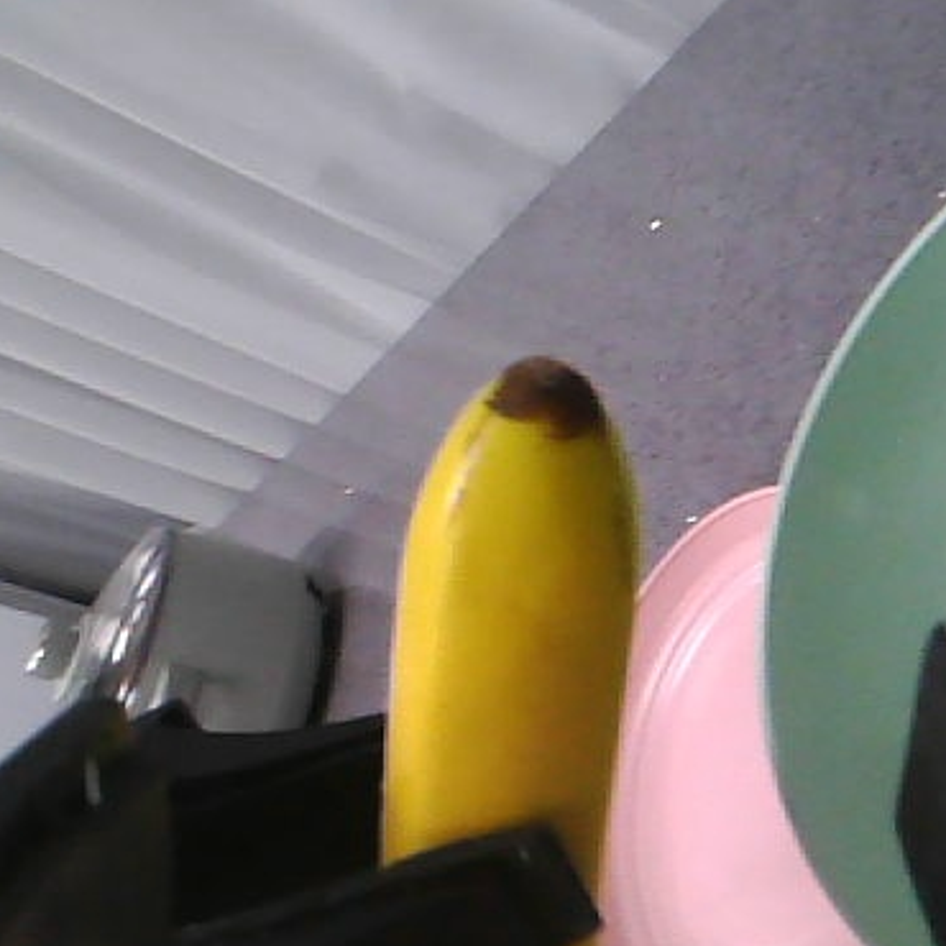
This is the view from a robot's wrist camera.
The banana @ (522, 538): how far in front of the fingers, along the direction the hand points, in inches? 2.2
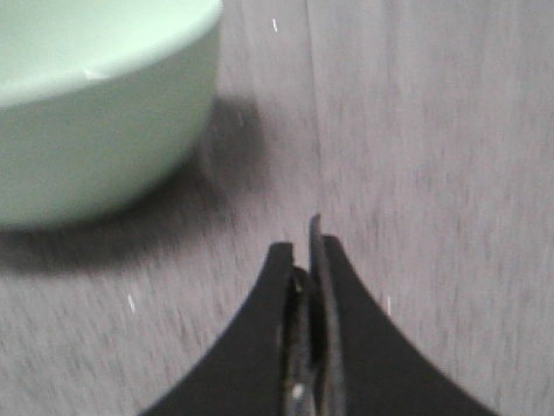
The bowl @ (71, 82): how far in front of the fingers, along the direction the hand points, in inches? 4.9
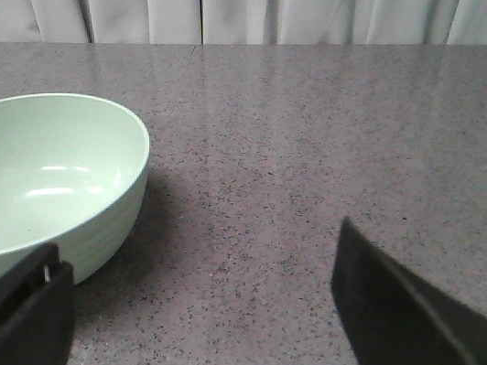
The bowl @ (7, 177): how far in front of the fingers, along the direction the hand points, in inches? 10.9
